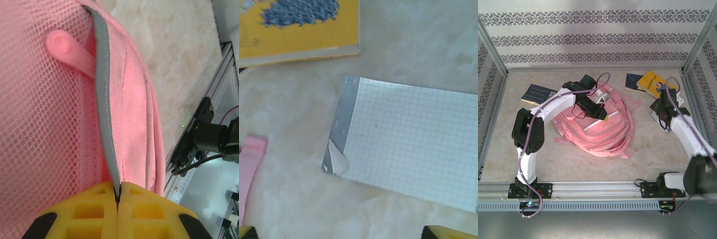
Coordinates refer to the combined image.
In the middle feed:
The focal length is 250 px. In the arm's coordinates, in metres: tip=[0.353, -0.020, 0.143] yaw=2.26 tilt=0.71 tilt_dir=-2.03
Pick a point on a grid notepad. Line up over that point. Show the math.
Grid notepad: pixel (421, 151)
Going straight down, the gripper lands at: (389, 211)
Gap right in the picture: about 0.029 m
Gap up in the picture: about 0.051 m
Picture right, in the arm's axes = (cos(yaw), sin(yaw)) = (cos(2.26), sin(2.26)) = (-0.636, 0.772)
Picture up, in the arm's axes = (-sin(yaw), cos(yaw)) = (-0.772, -0.636)
Move = gap right * picture right + gap up * picture up = 0.029 * (-0.636, 0.772) + 0.051 * (-0.772, -0.636) = (-0.058, -0.010) m
Target = tip + move = (0.353, -0.020) + (-0.058, -0.010) = (0.295, -0.030) m
Length of the move = sqrt((-0.058)^2 + (-0.010)^2) = 0.059 m
Lined up to begin with (within 0.02 m)? 0.059 >= 0.02, so no
